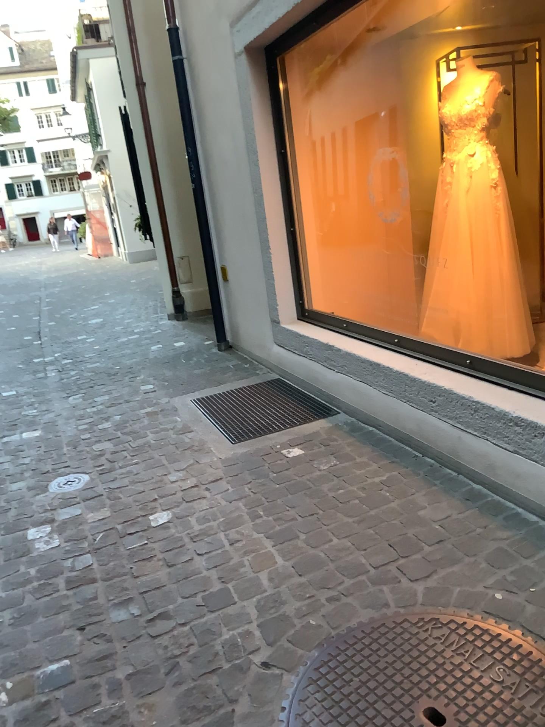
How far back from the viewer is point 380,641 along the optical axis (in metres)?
1.64

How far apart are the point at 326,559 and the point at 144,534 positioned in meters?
0.76

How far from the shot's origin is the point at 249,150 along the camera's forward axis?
390cm

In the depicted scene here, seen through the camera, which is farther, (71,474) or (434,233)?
(434,233)

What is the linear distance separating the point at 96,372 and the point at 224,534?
2.97 meters

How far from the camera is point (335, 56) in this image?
3.71m

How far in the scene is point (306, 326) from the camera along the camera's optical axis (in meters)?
3.64

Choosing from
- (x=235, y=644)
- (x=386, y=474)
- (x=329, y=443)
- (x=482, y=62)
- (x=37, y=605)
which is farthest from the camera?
(x=482, y=62)

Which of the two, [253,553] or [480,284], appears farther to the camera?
[480,284]

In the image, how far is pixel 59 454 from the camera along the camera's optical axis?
3.32 metres

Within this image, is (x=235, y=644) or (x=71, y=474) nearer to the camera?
(x=235, y=644)

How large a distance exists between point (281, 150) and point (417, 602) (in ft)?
9.38

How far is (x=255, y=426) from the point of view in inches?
133

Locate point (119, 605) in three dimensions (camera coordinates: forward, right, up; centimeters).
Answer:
(196, -49, -81)

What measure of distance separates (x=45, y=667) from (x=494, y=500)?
158 cm

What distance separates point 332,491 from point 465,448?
1.85ft

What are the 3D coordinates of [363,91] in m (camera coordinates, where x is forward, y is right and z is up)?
(3.80, 0.58, 1.67)

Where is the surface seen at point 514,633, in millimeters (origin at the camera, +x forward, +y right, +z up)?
(1596, 641, -734)

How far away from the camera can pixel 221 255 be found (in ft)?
15.7

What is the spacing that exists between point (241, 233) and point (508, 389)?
2552 mm

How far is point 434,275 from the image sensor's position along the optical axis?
3.64m

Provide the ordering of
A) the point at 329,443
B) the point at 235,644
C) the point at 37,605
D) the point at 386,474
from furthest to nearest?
the point at 329,443
the point at 386,474
the point at 37,605
the point at 235,644

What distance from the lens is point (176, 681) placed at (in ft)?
5.29
